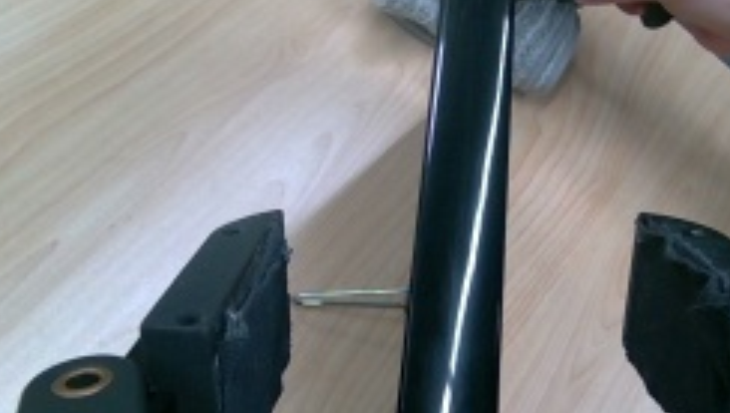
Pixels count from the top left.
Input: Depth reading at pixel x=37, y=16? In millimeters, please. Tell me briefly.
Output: Around 412 millimeters.
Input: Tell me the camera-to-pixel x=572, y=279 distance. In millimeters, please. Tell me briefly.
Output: Estimated at 436 millimeters.
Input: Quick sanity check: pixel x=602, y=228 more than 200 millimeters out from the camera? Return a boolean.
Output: True
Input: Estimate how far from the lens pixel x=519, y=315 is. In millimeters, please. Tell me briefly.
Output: I'd say 413 millimeters.
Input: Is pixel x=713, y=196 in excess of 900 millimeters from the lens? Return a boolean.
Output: False
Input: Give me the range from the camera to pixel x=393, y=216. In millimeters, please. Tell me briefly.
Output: It's roughly 419 millimeters from the lens.
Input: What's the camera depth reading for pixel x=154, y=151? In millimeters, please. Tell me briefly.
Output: Depth: 394 millimeters.
